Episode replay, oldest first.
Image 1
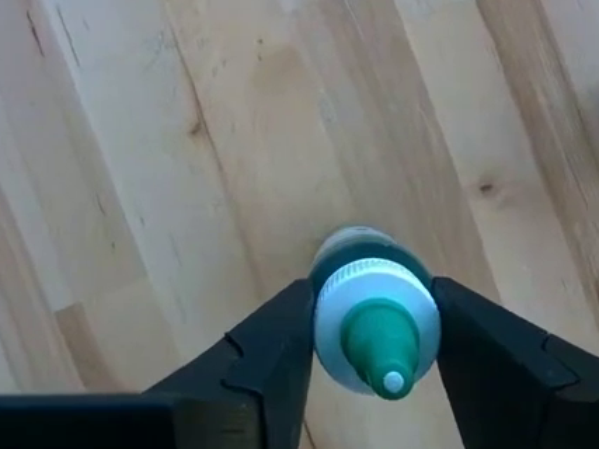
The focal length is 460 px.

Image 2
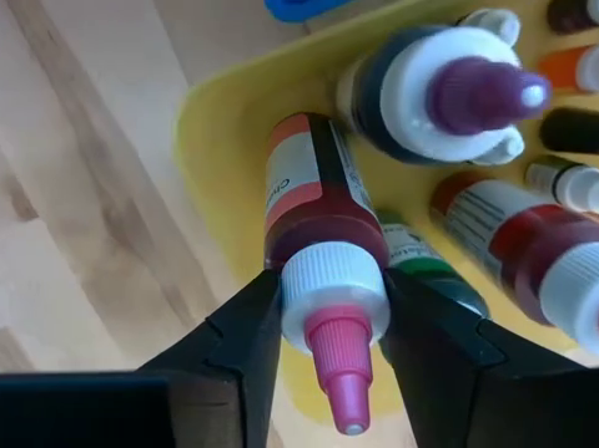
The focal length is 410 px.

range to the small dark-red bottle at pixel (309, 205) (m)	0.11
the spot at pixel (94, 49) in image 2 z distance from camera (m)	0.17
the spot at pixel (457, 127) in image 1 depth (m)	0.18
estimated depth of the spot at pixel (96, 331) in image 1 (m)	0.20
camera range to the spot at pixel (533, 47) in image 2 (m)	0.17
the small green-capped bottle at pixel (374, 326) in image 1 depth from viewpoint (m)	0.09
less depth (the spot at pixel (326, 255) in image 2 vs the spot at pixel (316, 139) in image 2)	spot at pixel (326, 255) in image 2
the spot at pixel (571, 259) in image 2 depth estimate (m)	0.10
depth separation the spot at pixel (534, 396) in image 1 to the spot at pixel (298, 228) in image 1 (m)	0.13
